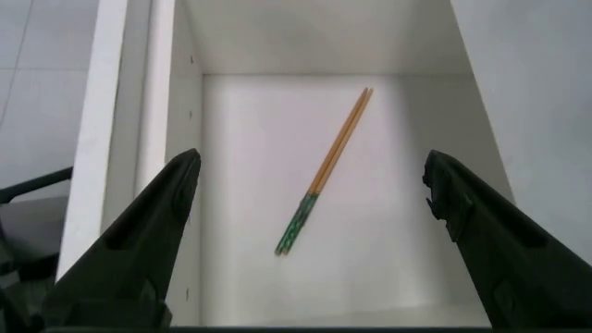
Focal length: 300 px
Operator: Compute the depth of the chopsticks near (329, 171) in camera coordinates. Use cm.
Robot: 34.8 centimeters.
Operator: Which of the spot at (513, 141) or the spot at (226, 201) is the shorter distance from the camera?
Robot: The spot at (513, 141).
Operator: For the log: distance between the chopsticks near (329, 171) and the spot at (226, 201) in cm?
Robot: 12.3 centimeters.
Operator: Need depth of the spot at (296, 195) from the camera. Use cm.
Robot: 34.0 centimeters.
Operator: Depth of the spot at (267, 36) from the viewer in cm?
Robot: 32.3 centimeters.
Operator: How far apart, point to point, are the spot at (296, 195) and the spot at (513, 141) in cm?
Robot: 21.5 centimeters.
